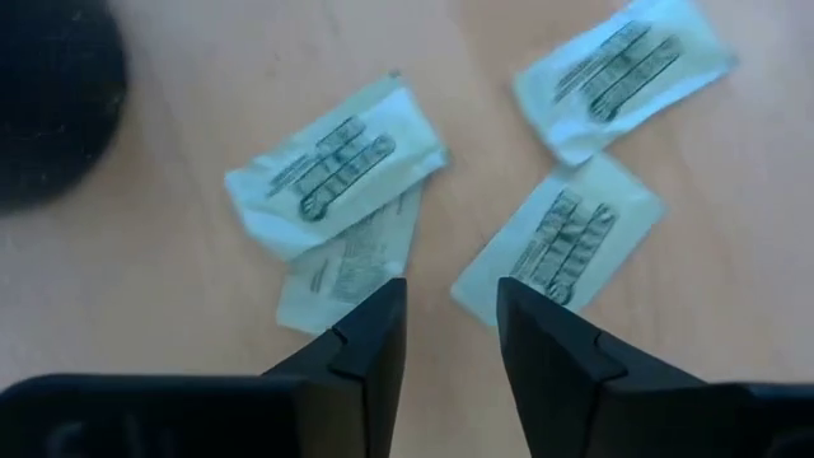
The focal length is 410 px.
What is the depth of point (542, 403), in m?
0.08
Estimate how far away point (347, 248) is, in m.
0.13
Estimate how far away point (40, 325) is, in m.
0.13
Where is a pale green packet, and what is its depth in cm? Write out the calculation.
Pixel: (307, 190)
Edges: (246, 226), (424, 116)
Apparent span = sqrt((424 - 246)^2 + (226 - 116)^2) = 209 px
Actual span: about 6.6 cm
Depth = focal length * actual span / apparent span = 410 * 6.6 / 209 = 12.9 cm
